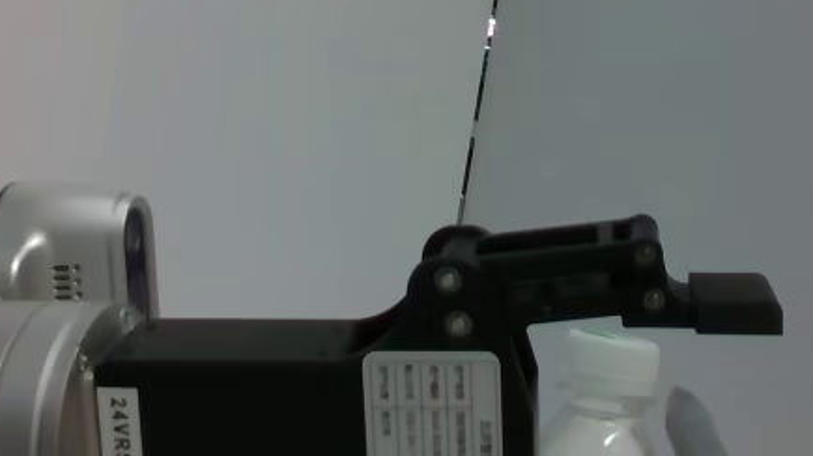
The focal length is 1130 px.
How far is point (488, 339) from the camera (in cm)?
21.2
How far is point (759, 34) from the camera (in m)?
0.651
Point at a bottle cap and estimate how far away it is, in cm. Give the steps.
Position in the image: (615, 365)
Opposite edges: (570, 363), (658, 363)
Apparent span = 658 − 570 = 88 px
Actual span ≈ 2.8 cm
Distance from the camera = focal length × actual span / apparent span = 1130 × 2.8 / 88 = 36.0 cm
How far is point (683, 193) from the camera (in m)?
0.680
